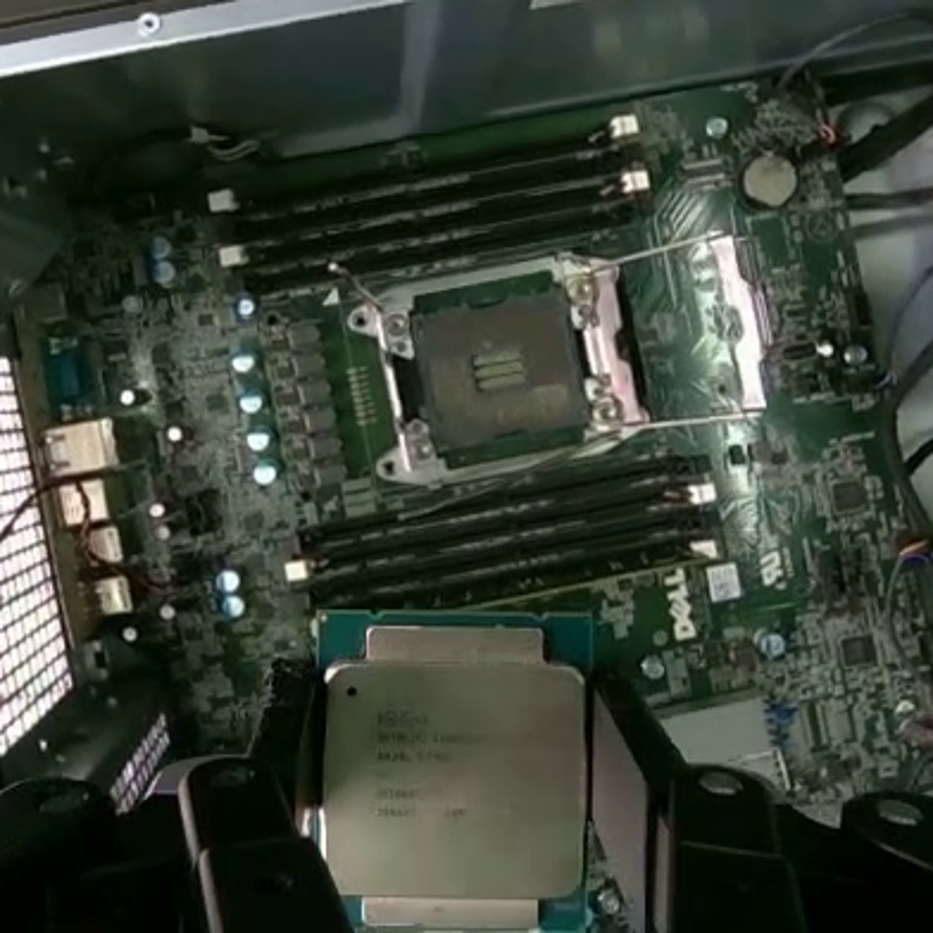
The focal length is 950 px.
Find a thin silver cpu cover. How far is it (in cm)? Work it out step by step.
Location: (455, 760)
Opposite edges: (324, 779), (584, 779)
Size in pixels = 584 − 324 = 260 px
True size ≈ 4.0 cm
Distance = focal length × true size ÷ size in pixels = 950 × 4.0 ÷ 260 = 14.6 cm
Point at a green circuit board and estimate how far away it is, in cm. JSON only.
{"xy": [746, 324], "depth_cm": 30.0}
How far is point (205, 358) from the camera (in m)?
0.349
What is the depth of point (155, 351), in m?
0.349
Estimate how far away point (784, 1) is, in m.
0.283
